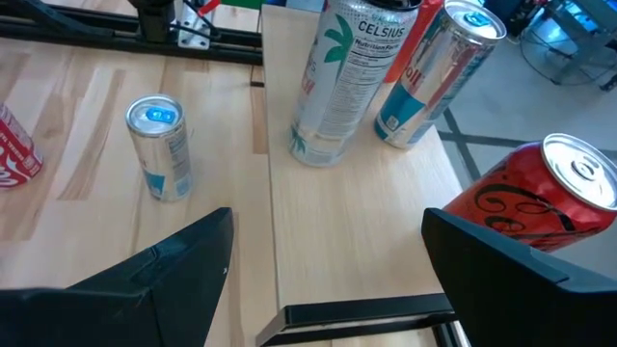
Would the hand remain short of the red can located at (543, 198) following a 4.6 inches forward move along its axis? Answer: no
Which way, and how far, should the hand shift sideways to be centered on the red can located at (543, 198)? No need to be exact. Answer: 5 inches right
